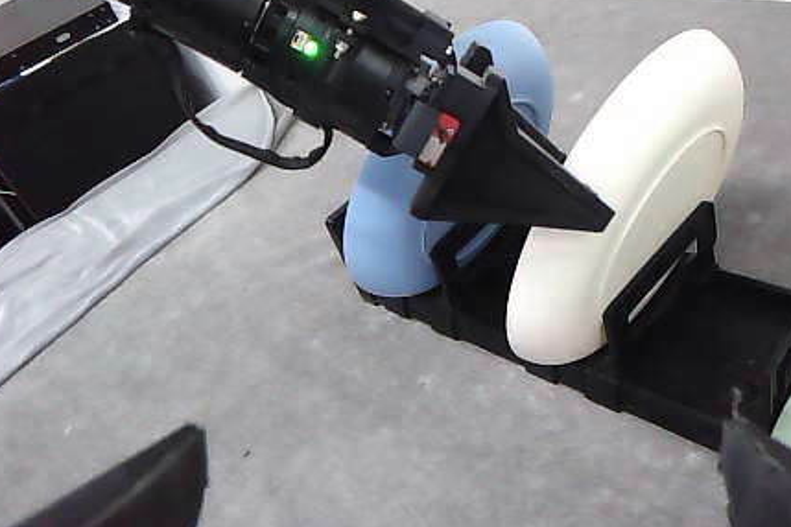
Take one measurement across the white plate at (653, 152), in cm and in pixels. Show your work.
Physical size ≈ 17.9 cm
Edge pixels: (511, 345), (731, 56)
Size in the image = √((731 − 511)² + (345 − 56)²) = 363 px
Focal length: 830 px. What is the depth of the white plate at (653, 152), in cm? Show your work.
Depth = focal length × physical size ÷ size in the image = 830 × 17.9 ÷ 363 = 40.9 cm
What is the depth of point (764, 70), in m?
0.707
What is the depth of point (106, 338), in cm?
69.7
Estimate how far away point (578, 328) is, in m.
0.420
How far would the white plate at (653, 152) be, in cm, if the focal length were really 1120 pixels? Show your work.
Depth = focal length × physical size ÷ size in the image = 1120 × 17.9 ÷ 363 = 55.2 cm
